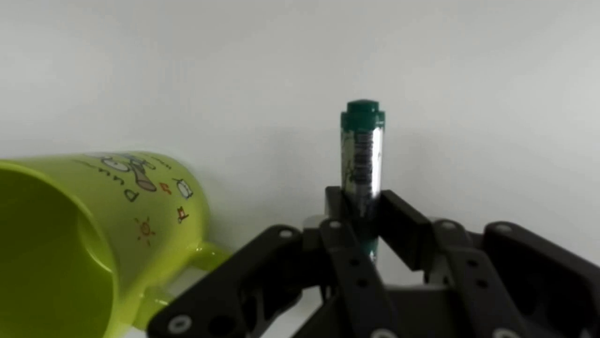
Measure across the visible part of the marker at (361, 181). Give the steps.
Physical span ≈ 1.7 cm
Opposite edges: (342, 181), (380, 181)
Span in pixels = 380 - 342 = 38 px
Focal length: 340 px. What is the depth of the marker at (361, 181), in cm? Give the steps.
Distance from the camera = focal length · physical span / span in pixels = 340 · 1.7 / 38 = 15.2 cm
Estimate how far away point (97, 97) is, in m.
0.209
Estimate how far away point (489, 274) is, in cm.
9.2
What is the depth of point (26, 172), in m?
0.115
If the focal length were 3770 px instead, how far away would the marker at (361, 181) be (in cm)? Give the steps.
Distance from the camera = focal length · physical span / span in pixels = 3770 · 1.7 / 38 = 168.7 cm
